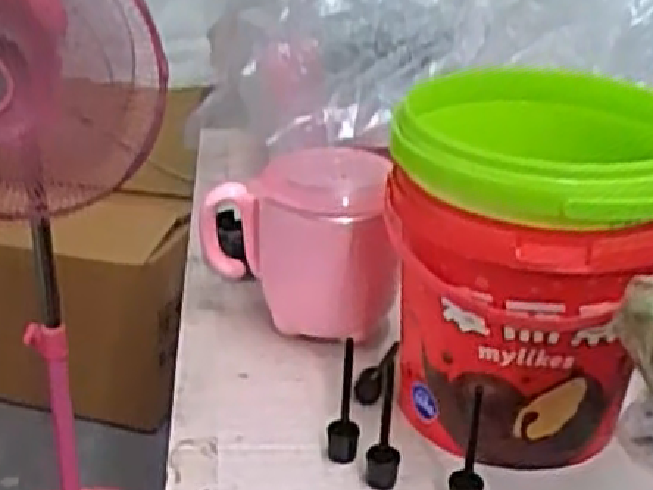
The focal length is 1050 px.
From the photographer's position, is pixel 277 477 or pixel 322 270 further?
pixel 322 270

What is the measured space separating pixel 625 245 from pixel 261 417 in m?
0.194

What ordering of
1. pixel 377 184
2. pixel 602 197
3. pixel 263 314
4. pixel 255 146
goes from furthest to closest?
pixel 255 146, pixel 263 314, pixel 377 184, pixel 602 197

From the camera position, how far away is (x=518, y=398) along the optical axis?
1.536 ft

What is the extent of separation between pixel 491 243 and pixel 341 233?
0.116 metres

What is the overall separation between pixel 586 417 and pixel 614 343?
42mm

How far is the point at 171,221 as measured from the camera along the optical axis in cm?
165.4

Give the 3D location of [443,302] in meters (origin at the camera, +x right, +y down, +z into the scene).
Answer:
(0.051, 0.025, 0.458)

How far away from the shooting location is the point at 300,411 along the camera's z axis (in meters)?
0.515

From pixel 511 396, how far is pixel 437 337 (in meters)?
0.041

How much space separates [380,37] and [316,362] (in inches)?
10.23

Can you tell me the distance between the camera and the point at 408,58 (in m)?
0.639

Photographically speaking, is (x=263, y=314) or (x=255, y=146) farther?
(x=255, y=146)

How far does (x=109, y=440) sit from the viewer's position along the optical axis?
5.430 feet

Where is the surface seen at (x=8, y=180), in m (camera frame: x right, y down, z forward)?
(-0.318, -0.065, 1.041)

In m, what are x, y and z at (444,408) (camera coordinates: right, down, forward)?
(0.055, 0.076, 0.489)

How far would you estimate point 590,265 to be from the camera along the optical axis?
0.425 m

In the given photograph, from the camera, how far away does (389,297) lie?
1.832ft

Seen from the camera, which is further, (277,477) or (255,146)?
(255,146)

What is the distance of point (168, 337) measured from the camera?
1.634 m

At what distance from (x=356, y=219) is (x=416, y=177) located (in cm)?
8.4

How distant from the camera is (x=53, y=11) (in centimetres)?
106.3

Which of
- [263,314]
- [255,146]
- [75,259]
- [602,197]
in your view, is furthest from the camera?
[75,259]
